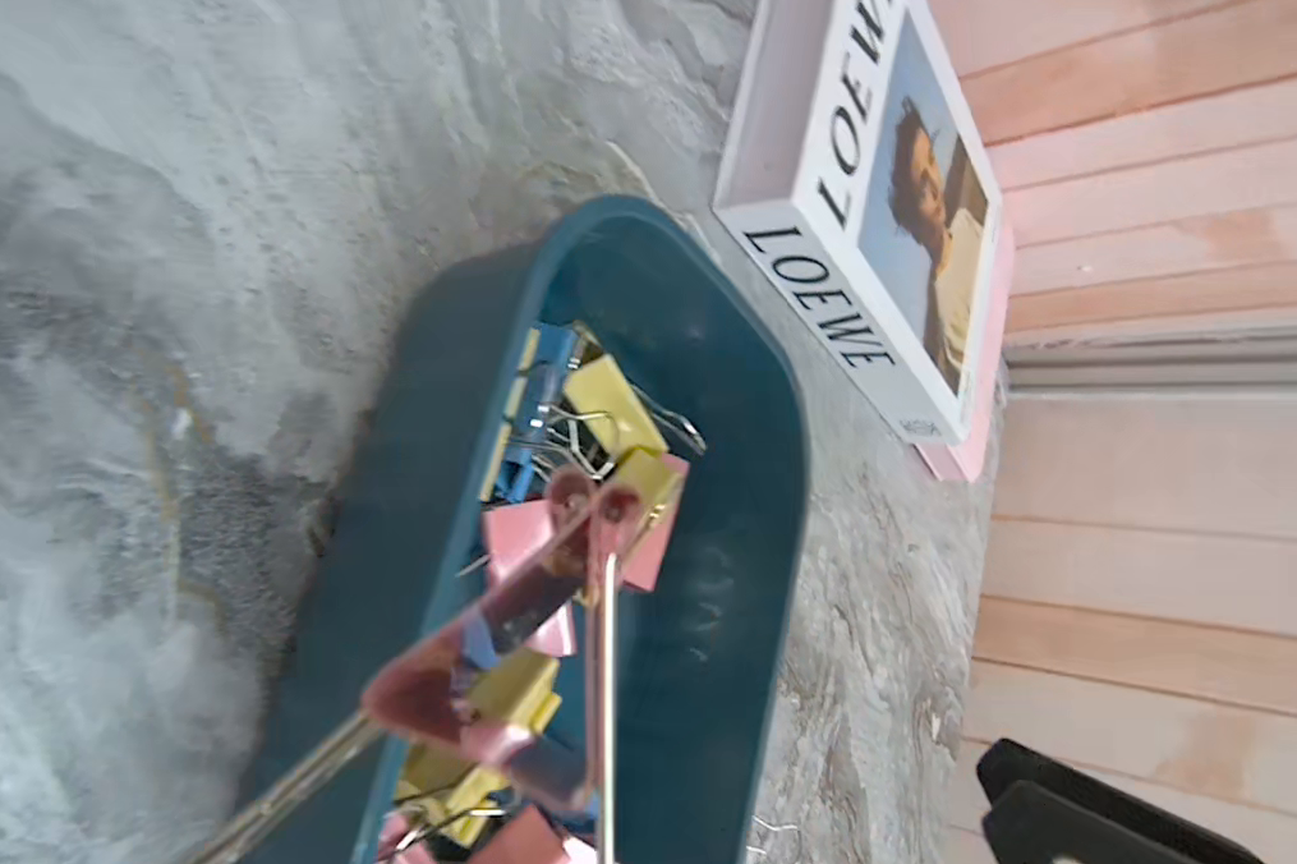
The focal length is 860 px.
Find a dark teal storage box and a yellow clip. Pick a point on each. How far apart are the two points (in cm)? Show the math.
Dark teal storage box: at (619, 275), depth ≈ 26.9 cm
Yellow clip: at (602, 398), depth ≈ 28.8 cm
Offset in the image plane ≈ 3.6 cm
Depth offset = 28.8 − 26.9 = 1.9 cm
Total distance = √(offset in the image plane² + depth offset²) = √(3.6² + 1.9²) = 4.1 cm
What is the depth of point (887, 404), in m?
0.524
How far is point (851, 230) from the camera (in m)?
0.400
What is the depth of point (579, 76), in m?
0.311
